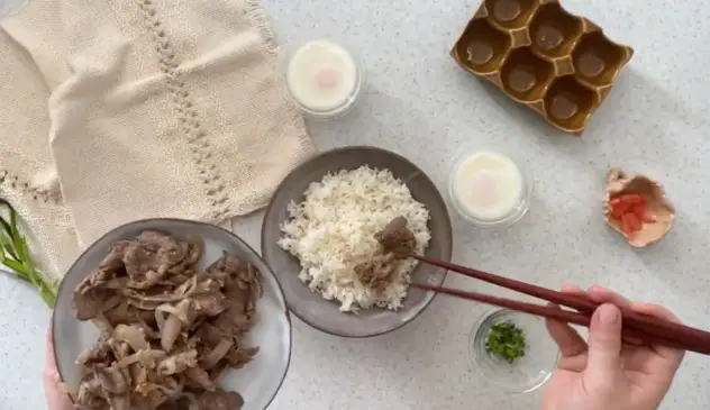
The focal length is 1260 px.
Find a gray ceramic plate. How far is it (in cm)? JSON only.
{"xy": [291, 265], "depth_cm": 132.7}
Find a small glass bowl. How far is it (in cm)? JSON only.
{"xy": [522, 366], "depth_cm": 135.2}
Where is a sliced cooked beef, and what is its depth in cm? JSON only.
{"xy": [397, 238], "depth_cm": 127.6}
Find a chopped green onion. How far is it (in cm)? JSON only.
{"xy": [506, 342], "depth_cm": 133.4}
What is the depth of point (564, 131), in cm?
135.5
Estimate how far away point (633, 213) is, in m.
1.350
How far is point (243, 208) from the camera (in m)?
1.352
